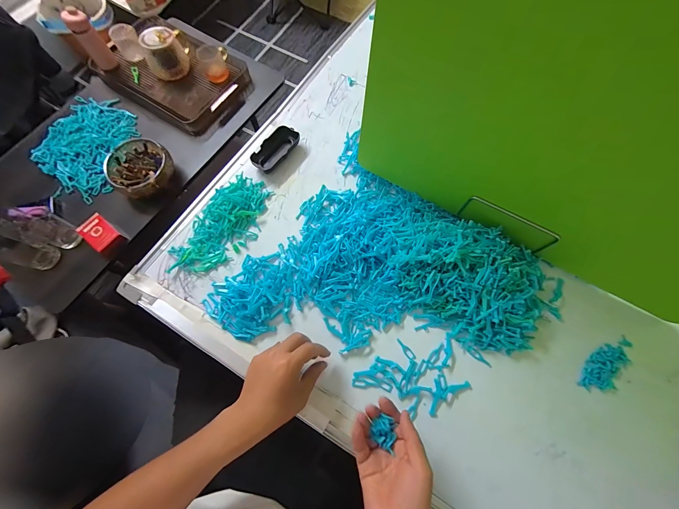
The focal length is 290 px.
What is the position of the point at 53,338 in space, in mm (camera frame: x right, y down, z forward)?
(-642, 187, 652)

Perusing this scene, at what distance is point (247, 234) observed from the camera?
53.2 cm

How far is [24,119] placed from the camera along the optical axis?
89.1 centimetres

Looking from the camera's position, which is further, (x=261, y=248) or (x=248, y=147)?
(x=248, y=147)

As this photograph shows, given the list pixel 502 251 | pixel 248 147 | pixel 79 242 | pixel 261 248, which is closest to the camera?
pixel 502 251

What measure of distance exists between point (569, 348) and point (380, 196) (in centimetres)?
40.2

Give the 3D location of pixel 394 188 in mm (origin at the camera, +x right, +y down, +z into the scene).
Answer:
(107, -129, 565)

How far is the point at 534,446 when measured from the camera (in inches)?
16.77

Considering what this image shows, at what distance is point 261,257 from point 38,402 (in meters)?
0.62

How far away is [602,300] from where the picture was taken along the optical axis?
0.49 m

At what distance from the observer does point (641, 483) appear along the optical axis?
1.319 ft

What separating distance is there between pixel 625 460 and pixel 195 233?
750 millimetres

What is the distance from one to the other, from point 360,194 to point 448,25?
1.088ft

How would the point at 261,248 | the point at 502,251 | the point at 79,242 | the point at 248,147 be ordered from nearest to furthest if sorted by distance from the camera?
the point at 502,251, the point at 261,248, the point at 248,147, the point at 79,242

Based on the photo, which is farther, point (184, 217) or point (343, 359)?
point (184, 217)

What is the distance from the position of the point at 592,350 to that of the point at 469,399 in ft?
0.71

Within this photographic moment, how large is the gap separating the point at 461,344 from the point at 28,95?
1.32 metres

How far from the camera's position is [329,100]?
0.65 m

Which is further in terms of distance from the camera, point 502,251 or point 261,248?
point 261,248

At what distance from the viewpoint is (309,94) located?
0.65 m

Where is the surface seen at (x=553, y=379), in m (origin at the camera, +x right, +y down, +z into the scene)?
(0.330, 0.193, 0.448)

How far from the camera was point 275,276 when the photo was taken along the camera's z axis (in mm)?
495

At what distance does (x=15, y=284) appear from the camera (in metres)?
0.65
